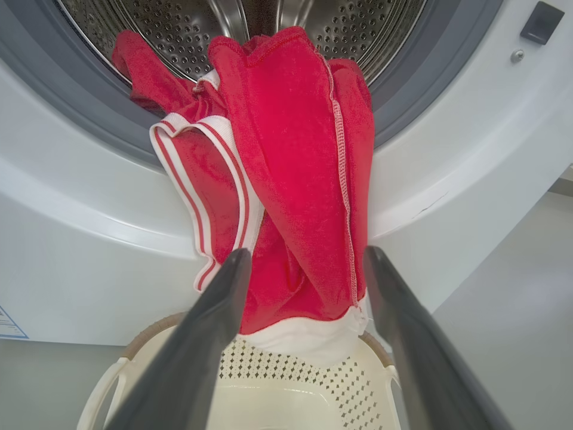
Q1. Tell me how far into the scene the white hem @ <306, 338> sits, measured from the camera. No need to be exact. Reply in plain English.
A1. The camera sees the white hem @ <306, 338> at a depth of 27 centimeters.

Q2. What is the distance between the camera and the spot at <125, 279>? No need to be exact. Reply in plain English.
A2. The spot at <125, 279> sits 30 centimeters from the camera.

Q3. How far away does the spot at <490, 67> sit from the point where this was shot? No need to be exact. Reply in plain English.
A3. The spot at <490, 67> sits 19 centimeters from the camera.

